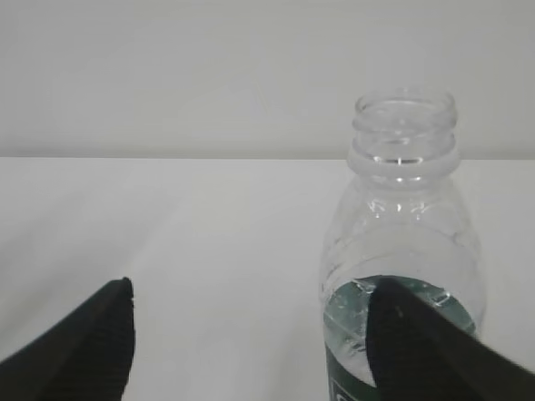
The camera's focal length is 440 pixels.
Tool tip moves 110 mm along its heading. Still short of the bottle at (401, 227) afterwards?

yes

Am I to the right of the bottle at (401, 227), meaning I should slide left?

no

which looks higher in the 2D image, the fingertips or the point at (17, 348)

the fingertips

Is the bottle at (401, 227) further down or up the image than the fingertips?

up

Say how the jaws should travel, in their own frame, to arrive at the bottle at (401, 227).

126 mm right, 92 mm down, 212 mm forward

